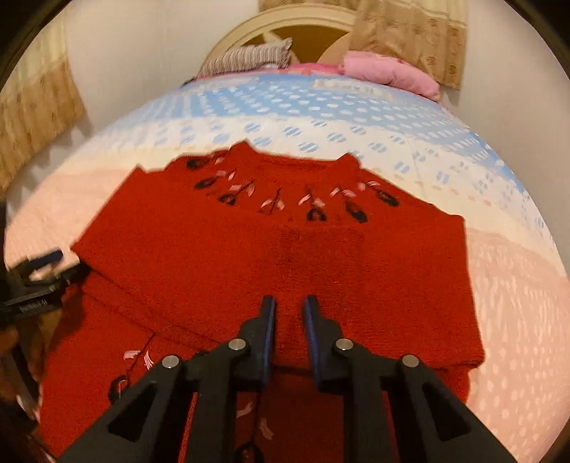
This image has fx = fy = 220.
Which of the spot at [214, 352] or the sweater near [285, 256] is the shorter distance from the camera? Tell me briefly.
The spot at [214, 352] is in front.

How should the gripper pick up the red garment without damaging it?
Pinch a fold gently and lift slowly

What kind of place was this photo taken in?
It looks like a bedroom, with a bed in front of the camera.

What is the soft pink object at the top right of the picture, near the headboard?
Pillow

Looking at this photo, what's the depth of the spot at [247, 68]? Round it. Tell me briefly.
The camera is 42 inches from the spot at [247, 68].

